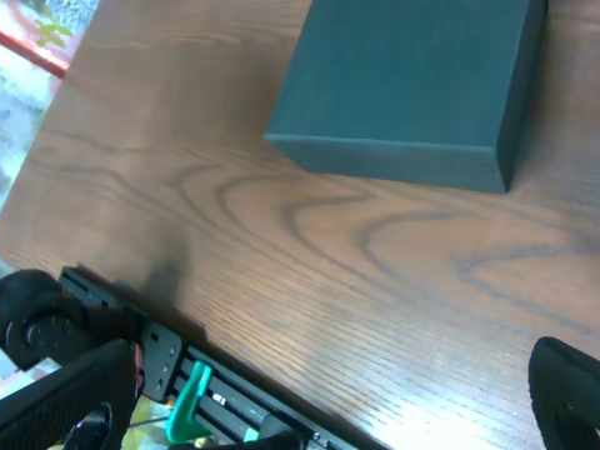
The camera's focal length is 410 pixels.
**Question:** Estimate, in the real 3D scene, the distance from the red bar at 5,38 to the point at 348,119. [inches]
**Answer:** 33.7 inches

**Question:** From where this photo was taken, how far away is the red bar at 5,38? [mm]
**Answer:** 838 millimeters

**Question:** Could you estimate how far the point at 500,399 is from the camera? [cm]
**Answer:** 28.8 centimeters

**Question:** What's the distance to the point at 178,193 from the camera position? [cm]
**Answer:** 56.0 centimeters

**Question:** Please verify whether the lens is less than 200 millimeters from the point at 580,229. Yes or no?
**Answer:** no

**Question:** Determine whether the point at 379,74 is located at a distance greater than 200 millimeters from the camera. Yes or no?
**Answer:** yes

